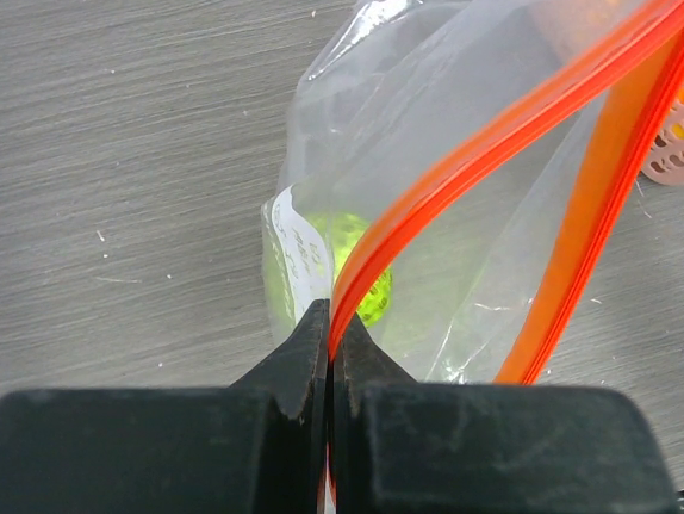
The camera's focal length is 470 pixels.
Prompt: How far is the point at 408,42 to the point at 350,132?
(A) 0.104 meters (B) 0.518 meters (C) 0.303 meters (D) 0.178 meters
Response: A

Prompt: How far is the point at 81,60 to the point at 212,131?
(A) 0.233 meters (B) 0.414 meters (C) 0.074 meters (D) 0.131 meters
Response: D

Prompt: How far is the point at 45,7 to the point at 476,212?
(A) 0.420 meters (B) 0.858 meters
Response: A

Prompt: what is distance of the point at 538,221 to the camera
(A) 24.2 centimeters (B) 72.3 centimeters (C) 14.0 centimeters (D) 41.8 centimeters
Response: D

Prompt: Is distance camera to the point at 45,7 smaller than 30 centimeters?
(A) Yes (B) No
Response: B

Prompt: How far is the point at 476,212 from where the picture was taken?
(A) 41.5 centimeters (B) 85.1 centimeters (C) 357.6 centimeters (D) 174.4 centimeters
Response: A

